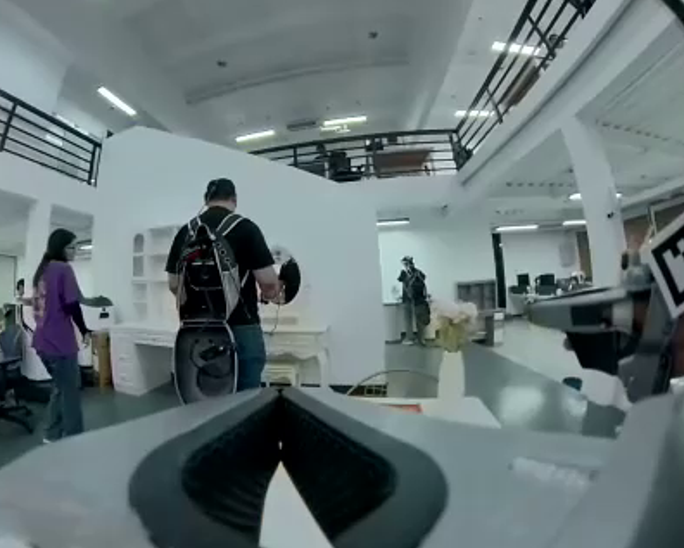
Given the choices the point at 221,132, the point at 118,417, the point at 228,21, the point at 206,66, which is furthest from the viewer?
the point at 221,132

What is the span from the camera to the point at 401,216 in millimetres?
5273

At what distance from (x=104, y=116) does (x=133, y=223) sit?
4.17 meters

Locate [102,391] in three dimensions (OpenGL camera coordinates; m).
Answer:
(-2.417, -1.333, -1.891)

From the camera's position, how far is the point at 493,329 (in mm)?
4864

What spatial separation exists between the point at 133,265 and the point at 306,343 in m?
2.23

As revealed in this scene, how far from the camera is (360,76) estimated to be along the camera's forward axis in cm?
509.2

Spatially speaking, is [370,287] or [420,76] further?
[420,76]

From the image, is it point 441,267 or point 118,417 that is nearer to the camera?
point 118,417

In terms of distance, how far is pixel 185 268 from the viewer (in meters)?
1.11

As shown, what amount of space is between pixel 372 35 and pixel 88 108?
20.444ft

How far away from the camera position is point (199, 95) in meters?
4.79

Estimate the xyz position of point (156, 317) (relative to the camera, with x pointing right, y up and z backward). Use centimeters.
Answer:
(-205.9, -53.2, -244.1)

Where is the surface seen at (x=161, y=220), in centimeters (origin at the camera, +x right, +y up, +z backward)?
(-214.1, 64.3, -258.8)

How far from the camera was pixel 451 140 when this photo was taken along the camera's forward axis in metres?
4.24

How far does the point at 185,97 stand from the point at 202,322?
657.1 centimetres

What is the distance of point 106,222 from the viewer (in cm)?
257.2

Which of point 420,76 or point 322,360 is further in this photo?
point 420,76

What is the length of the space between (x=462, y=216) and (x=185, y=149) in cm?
512.3

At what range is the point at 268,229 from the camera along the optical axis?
2642 millimetres

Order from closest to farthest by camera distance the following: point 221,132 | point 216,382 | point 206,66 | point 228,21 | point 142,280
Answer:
point 216,382 < point 142,280 < point 228,21 < point 206,66 < point 221,132

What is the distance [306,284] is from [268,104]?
5.42 meters

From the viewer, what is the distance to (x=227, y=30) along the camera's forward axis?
10.999 ft
